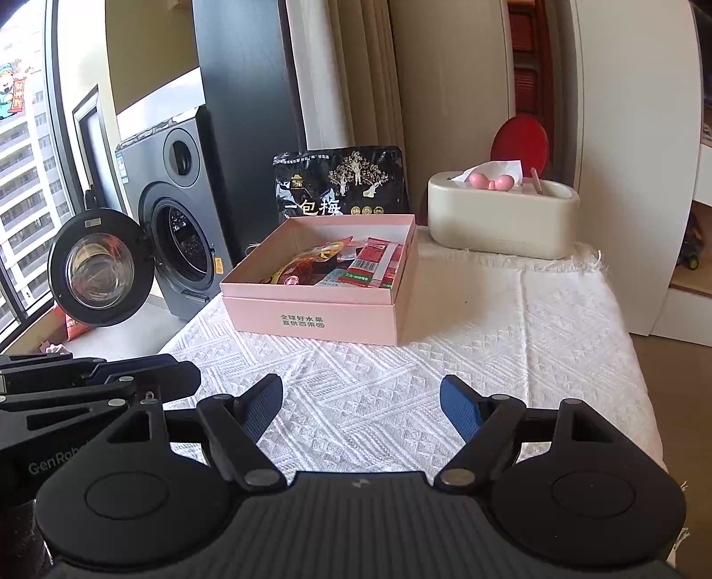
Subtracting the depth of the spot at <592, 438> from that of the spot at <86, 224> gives 87 cm.
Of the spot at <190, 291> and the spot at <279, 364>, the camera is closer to the spot at <279, 364>.
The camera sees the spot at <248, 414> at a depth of 10 cm.
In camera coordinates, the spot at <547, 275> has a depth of 41 cm.
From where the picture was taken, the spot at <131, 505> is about 4 cm away.
